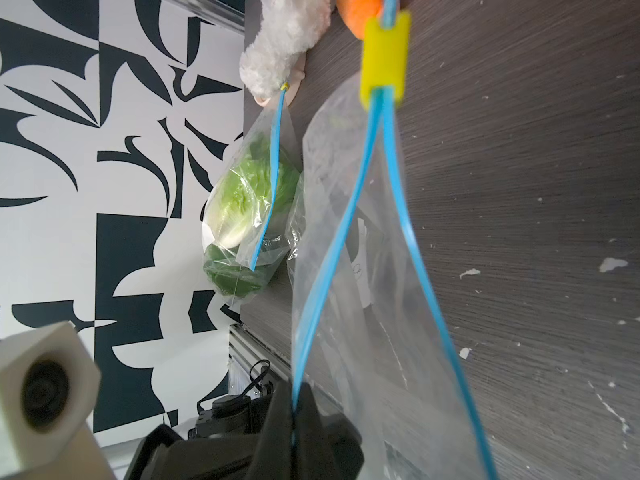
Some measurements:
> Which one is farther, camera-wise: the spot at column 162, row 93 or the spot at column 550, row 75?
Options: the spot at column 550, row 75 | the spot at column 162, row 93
the spot at column 162, row 93
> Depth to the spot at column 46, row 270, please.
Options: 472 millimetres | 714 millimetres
472 millimetres
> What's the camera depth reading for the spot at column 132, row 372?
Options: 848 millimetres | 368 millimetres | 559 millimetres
559 millimetres
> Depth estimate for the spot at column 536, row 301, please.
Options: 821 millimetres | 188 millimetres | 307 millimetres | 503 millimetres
188 millimetres
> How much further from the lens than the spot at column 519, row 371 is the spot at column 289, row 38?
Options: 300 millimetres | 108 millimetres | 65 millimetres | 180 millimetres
65 millimetres
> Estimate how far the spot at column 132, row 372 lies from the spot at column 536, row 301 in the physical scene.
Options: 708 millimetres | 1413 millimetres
708 millimetres
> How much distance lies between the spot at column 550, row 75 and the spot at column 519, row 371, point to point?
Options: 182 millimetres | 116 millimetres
182 millimetres
